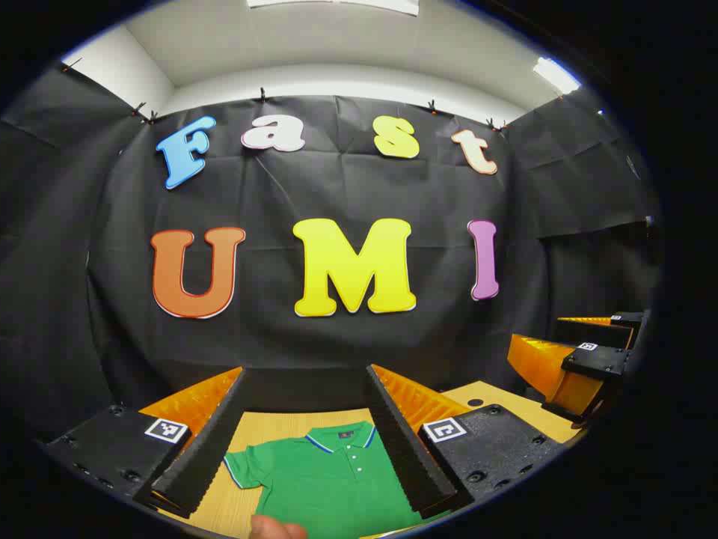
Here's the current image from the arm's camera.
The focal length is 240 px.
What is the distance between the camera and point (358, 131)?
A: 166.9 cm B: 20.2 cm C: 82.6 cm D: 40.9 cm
C
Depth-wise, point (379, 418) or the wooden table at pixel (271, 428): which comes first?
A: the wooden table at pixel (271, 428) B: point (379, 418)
B
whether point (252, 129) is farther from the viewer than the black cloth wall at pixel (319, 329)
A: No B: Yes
B
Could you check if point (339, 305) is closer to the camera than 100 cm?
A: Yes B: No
A
